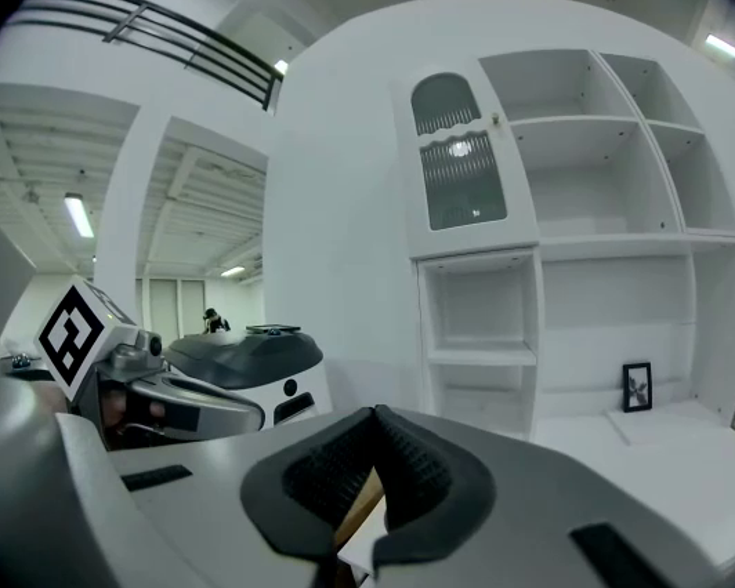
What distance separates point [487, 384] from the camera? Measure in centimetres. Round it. approximately 63 centimetres
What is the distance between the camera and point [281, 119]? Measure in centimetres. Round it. approximately 144 centimetres
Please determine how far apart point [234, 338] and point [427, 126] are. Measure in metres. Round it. approximately 0.87 metres
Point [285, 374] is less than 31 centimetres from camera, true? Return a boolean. false
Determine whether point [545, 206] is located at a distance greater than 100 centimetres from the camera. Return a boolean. false
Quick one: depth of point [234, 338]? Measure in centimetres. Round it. approximately 61 centimetres
